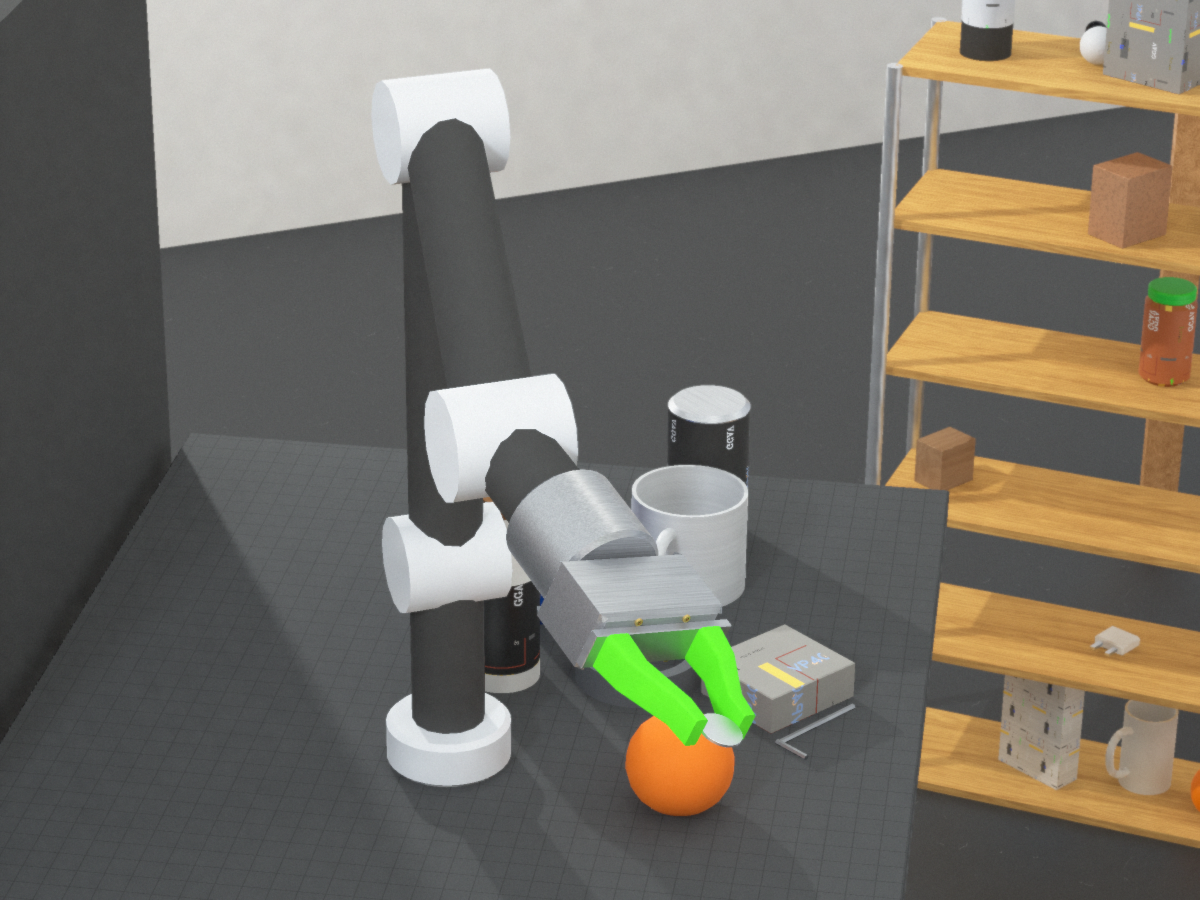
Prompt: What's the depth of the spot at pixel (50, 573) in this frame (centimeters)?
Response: 246 cm

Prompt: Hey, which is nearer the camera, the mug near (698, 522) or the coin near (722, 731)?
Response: the coin

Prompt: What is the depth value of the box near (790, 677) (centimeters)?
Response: 233 cm

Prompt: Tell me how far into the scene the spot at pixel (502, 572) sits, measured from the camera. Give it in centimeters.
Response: 219 cm

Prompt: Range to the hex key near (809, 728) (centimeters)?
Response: 232 cm

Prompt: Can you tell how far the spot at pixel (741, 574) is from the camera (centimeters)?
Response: 250 cm

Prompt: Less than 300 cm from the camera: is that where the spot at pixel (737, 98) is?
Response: no

